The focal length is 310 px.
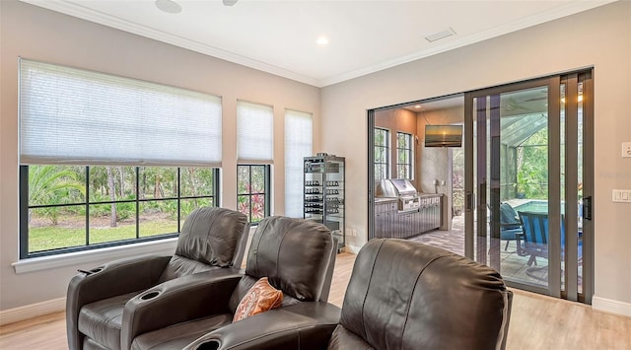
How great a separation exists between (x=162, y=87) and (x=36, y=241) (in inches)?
79.5

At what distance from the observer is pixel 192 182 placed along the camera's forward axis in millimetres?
4094

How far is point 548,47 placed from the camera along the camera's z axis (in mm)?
3207

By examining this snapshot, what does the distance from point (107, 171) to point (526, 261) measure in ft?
15.6

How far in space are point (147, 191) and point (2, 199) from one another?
1.23 meters

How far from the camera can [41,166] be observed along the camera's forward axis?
3031mm

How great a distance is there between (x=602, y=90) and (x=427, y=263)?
3.08m

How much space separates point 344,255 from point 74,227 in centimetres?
356

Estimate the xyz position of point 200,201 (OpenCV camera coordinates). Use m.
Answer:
(-1.54, 0.36, 4.16)

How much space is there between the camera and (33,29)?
287 cm

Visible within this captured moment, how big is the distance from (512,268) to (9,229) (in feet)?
16.6

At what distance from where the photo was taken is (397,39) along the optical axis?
3.81m

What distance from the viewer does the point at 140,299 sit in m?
1.77

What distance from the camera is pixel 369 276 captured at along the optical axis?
1.37m

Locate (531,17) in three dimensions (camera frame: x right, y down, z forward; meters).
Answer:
(2.24, -1.64, 3.23)

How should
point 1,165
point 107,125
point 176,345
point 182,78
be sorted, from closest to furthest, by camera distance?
point 176,345 < point 1,165 < point 107,125 < point 182,78

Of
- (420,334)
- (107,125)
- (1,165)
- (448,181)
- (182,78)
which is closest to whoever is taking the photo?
(420,334)

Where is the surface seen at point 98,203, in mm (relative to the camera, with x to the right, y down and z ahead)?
(-2343, 308, 3357)

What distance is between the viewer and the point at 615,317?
2.79 metres

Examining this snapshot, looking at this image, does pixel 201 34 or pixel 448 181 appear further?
pixel 448 181

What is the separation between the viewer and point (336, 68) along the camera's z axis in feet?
15.9

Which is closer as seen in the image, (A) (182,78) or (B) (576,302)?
(B) (576,302)
